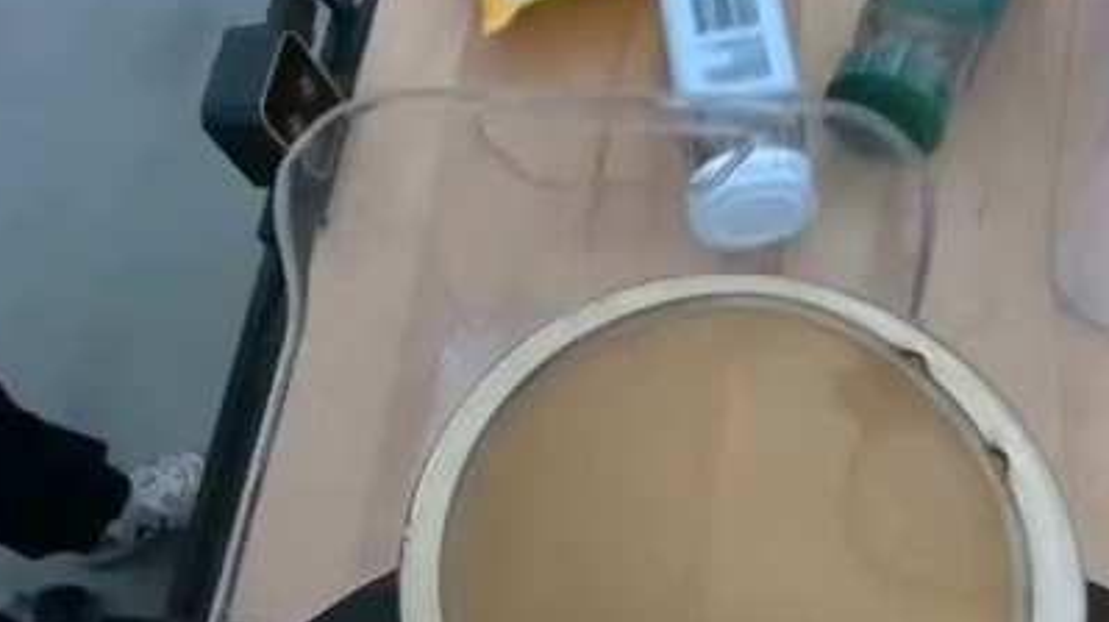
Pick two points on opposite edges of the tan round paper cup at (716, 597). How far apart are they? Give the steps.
Actual size ≈ 5.7 cm
Edge pixels: (401, 597), (1082, 597)
Apparent size = 1082 - 401 = 681 px
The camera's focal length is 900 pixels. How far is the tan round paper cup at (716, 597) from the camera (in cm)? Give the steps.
Depth = focal length * actual size / apparent size = 900 * 5.7 / 681 = 7.5 cm
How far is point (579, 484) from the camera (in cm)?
8.3
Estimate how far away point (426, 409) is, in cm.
32.8
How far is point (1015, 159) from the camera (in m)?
0.330
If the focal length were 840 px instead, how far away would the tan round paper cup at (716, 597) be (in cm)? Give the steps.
Depth = focal length * actual size / apparent size = 840 * 5.7 / 681 = 7.0 cm
